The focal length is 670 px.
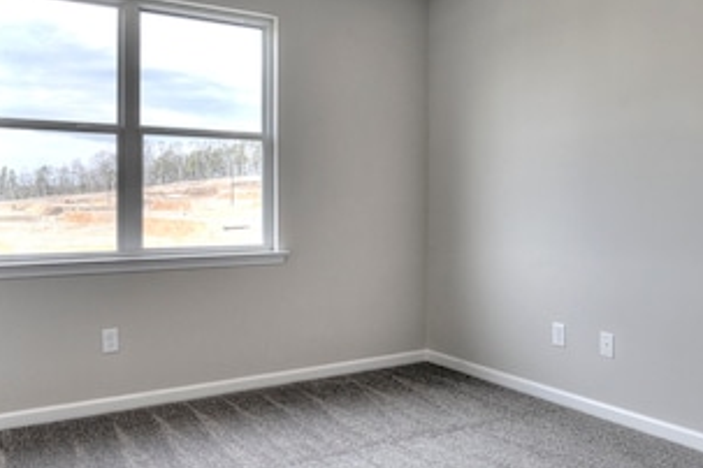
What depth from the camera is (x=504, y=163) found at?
13.6 ft

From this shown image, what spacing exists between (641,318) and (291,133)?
2.22 meters

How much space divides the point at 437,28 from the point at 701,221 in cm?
225

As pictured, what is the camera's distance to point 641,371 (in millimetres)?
3435

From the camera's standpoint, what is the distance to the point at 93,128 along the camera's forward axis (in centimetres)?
347

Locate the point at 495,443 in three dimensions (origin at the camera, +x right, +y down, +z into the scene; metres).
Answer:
(0.68, 1.00, 3.26)

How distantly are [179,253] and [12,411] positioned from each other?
1.15 m

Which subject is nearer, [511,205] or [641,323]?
[641,323]

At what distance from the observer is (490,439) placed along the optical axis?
3.32 meters

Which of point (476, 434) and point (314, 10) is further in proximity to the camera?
point (314, 10)

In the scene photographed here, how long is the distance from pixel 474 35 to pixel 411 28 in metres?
0.51

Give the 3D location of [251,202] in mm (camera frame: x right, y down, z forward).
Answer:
(-625, -199, 4097)

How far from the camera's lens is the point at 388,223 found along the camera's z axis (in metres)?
4.59

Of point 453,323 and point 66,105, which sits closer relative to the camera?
point 66,105

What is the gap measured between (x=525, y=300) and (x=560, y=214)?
58 cm

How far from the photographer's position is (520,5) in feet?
13.2

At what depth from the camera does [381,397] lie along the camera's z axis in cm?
395

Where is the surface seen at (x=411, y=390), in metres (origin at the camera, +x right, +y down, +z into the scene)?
(0.36, 0.94, 4.09)

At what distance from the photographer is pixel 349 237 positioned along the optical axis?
14.5ft

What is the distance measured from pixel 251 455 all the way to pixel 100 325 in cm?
111

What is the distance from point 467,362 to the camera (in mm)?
4479
